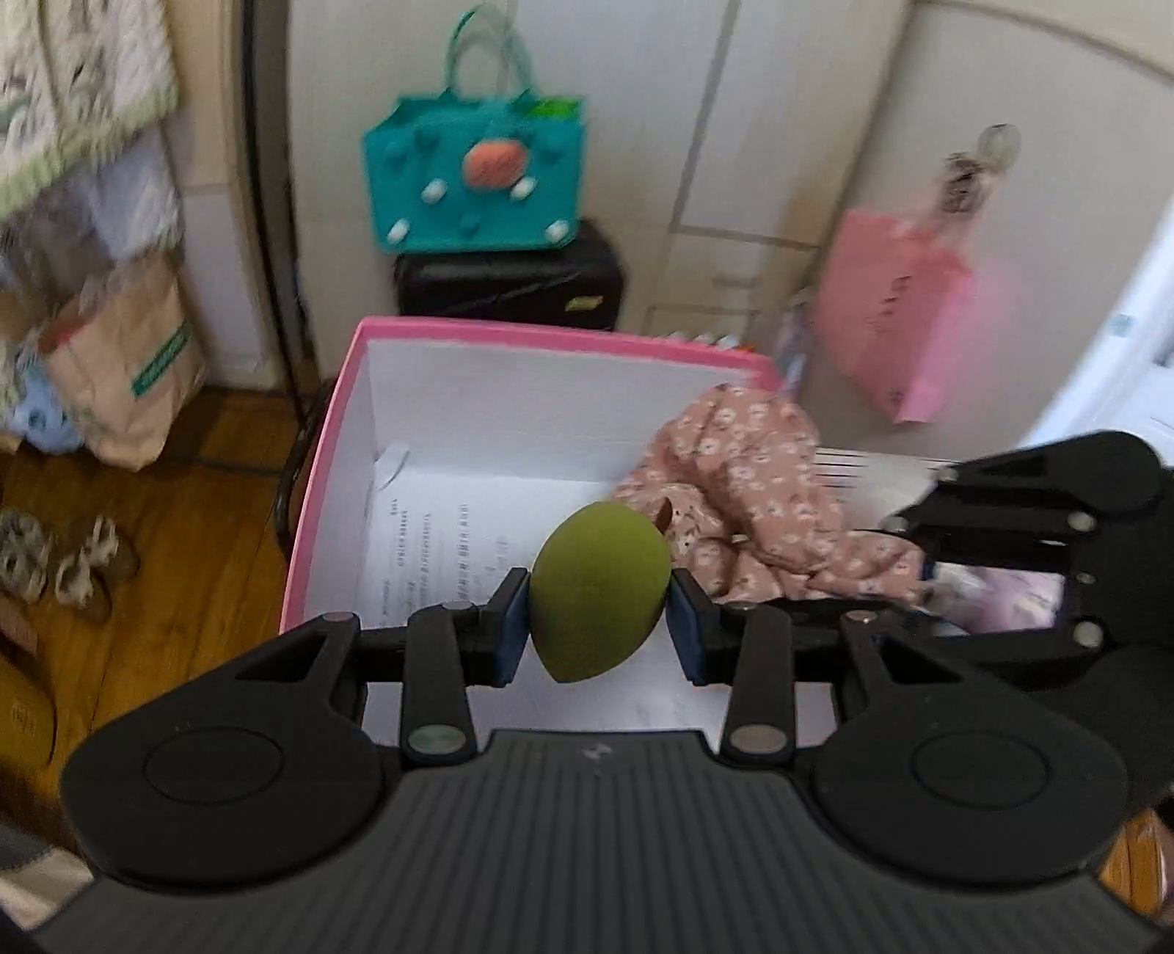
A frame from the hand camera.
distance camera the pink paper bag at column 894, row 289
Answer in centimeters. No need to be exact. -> The estimated depth of the pink paper bag at column 894, row 289 from the camera is 77 cm.
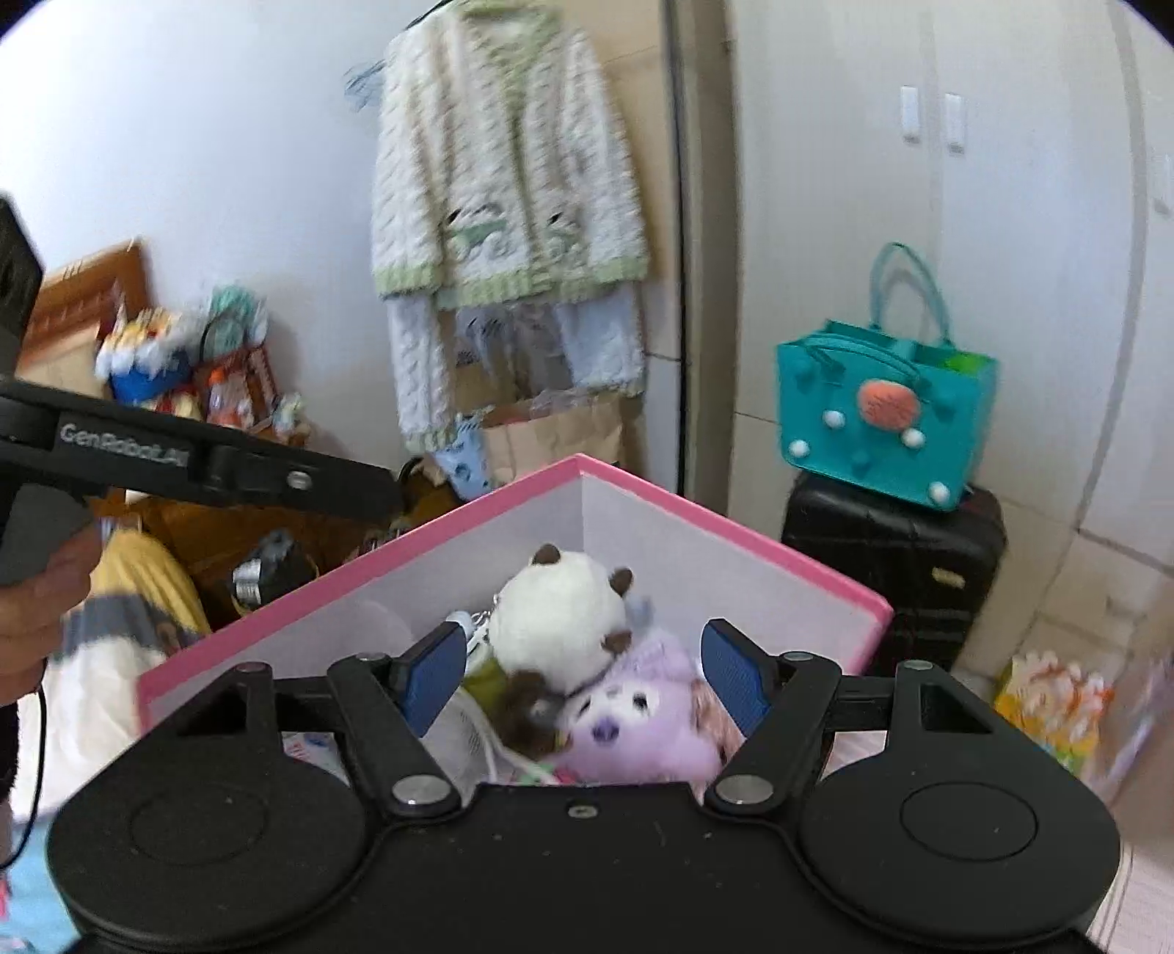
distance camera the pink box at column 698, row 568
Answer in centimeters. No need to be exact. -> The estimated depth of the pink box at column 698, row 568 from the camera is 30 cm.
